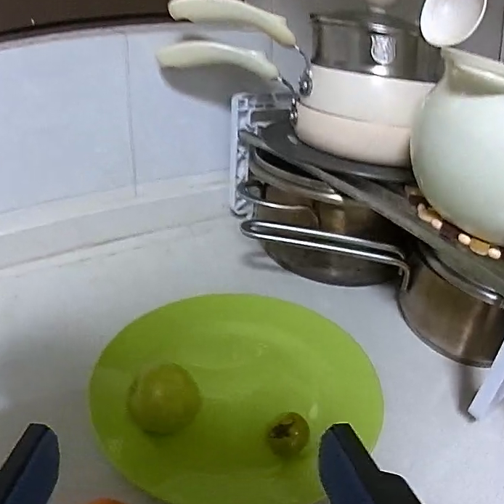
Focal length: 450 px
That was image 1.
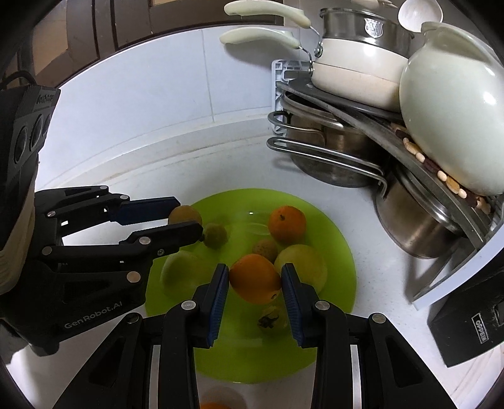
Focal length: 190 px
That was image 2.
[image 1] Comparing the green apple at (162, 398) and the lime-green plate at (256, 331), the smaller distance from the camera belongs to the green apple.
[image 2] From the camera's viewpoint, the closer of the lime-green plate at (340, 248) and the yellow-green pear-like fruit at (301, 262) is the yellow-green pear-like fruit.
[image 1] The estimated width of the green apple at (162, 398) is 4.9 cm.
